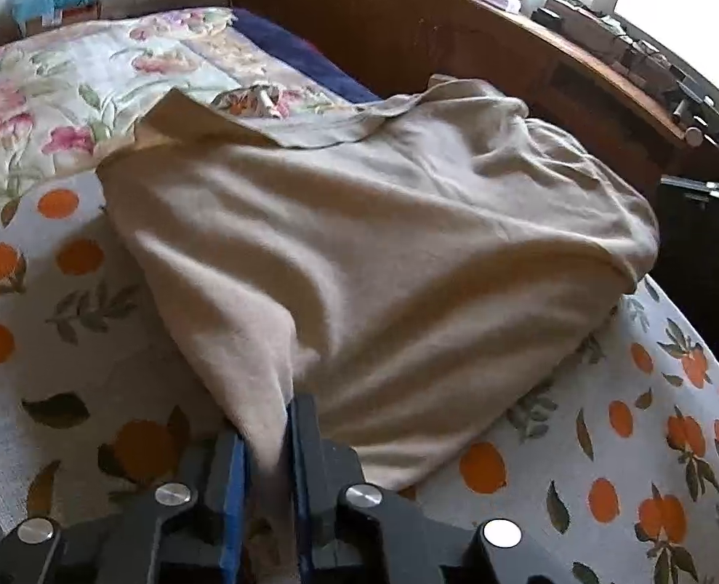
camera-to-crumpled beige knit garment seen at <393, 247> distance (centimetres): 15.3
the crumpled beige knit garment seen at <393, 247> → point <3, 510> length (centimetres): 15.0
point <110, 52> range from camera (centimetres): 79.0
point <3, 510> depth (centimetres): 8.6
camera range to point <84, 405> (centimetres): 11.6
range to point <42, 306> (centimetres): 13.0
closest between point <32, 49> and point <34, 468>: point <34, 468>
